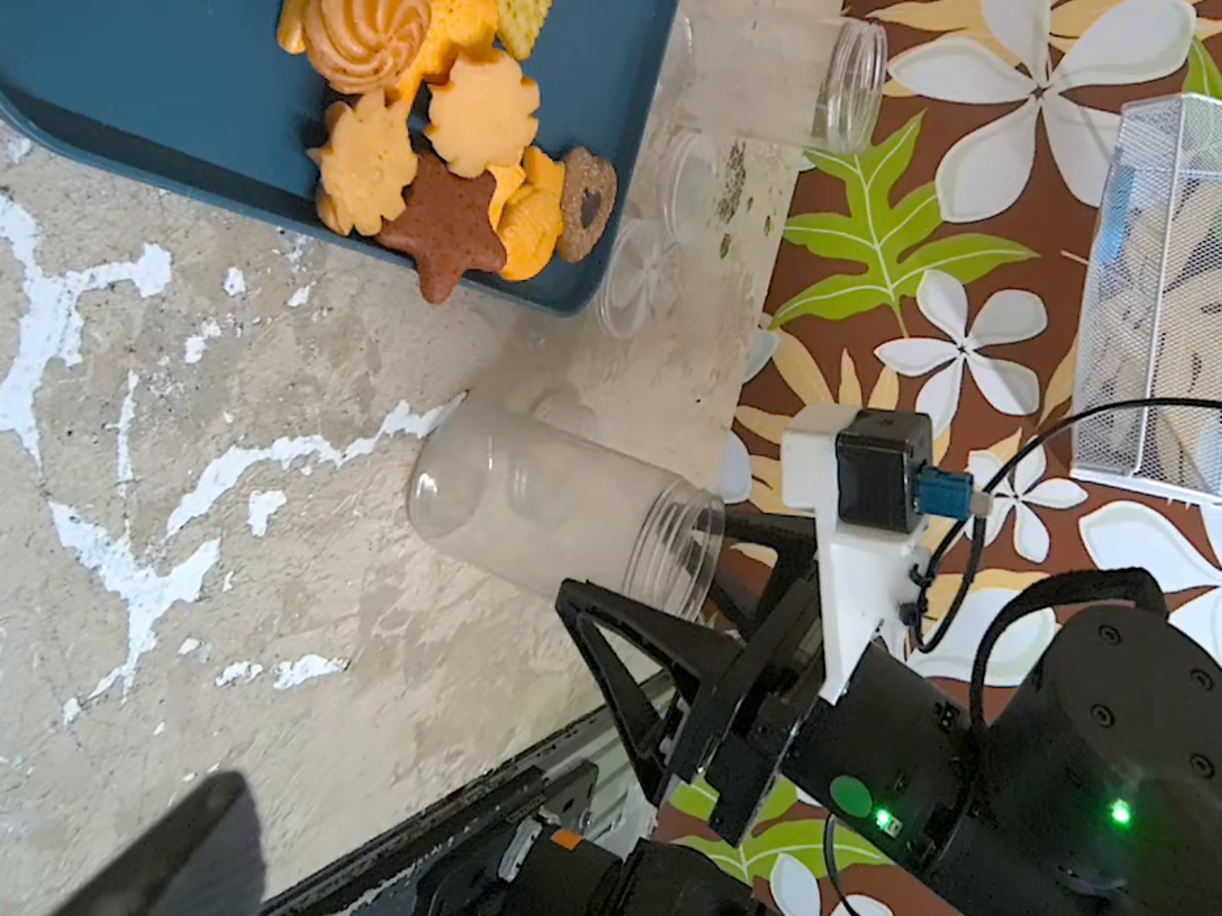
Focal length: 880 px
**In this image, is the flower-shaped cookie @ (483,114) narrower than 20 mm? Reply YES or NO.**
NO

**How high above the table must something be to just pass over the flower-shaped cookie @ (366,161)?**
18 mm

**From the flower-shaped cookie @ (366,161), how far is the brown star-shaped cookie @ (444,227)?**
39 mm

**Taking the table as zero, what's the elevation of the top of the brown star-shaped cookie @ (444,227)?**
33 mm

